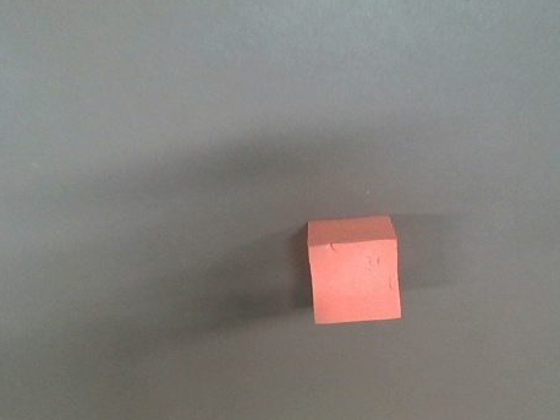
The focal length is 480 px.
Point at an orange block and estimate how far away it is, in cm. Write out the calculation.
Pixel: (351, 250)
Edges: (351, 220), (358, 320)
Size in the image = sqrt((358 - 351)^2 + (320 - 220)^2) = 100 px
Real size ≈ 7.5 cm
Distance = focal length * real size / size in the image = 480 * 7.5 / 100 = 36.0 cm
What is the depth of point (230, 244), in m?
0.38
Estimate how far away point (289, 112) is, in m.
0.33
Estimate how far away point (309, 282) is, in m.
0.39
